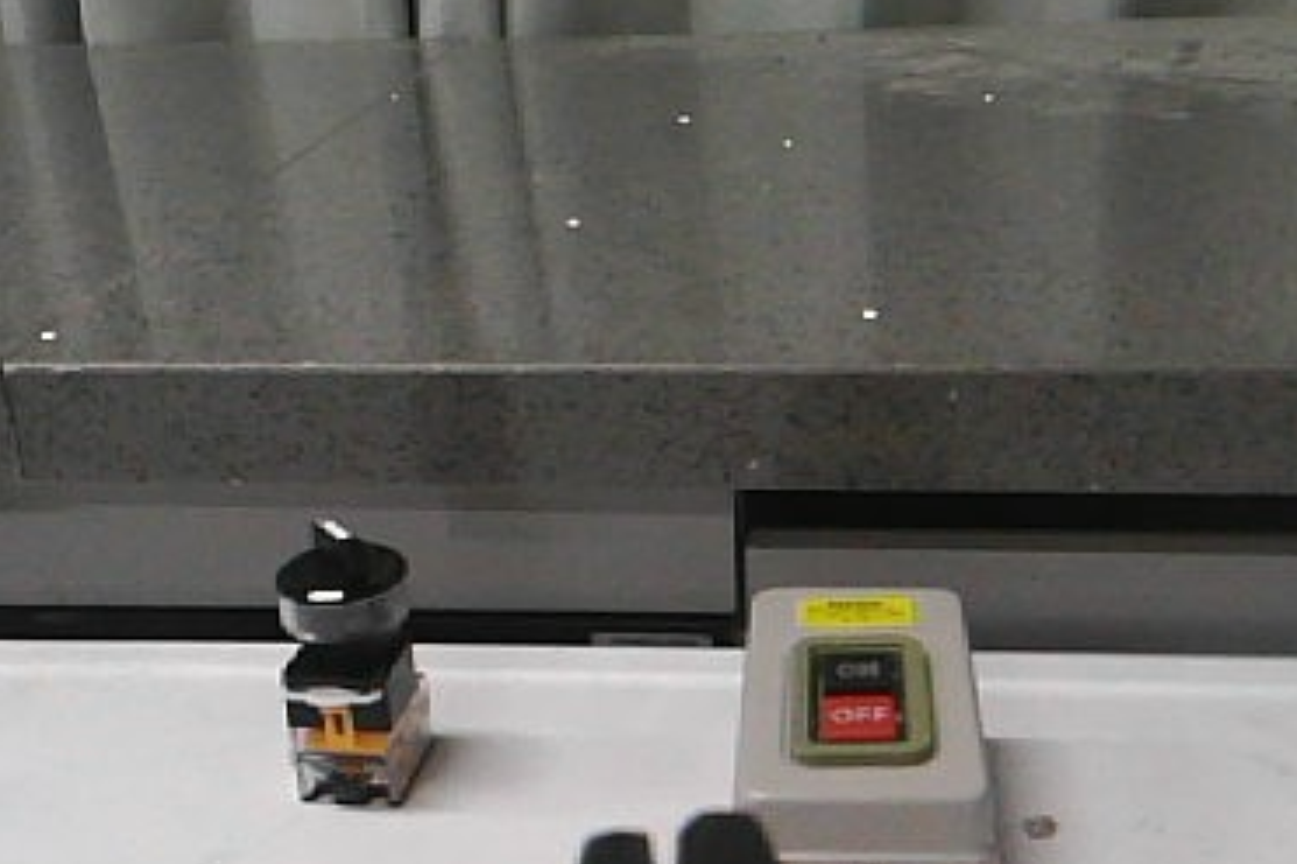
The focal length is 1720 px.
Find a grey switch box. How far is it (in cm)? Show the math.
Pixel: (865, 778)
Endpoints: (739, 780), (991, 780)
Size in pixels = 991 - 739 = 252 px
Physical size ≈ 5.6 cm
Depth = focal length * physical size / size in pixels = 1720 * 5.6 / 252 = 38.2 cm
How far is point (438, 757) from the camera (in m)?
0.489
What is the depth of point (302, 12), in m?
1.080
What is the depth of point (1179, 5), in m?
1.040
